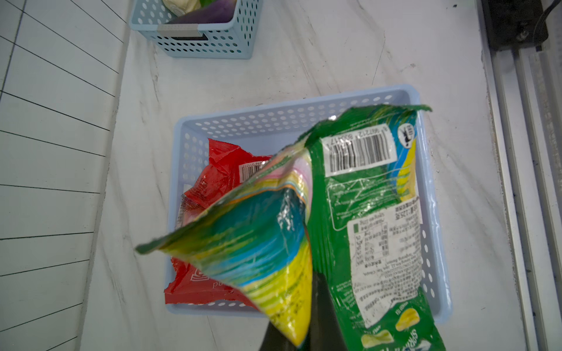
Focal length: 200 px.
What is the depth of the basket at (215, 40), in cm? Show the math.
True span ≈ 21.6 cm
Edge pixels: (132, 29), (257, 29)
Apparent span = 257 − 132 = 125 px
Depth = focal length × true span / apparent span = 200 × 21.6 / 125 = 34.6 cm
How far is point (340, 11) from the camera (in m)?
0.363
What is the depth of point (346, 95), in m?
0.239
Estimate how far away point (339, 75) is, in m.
0.345
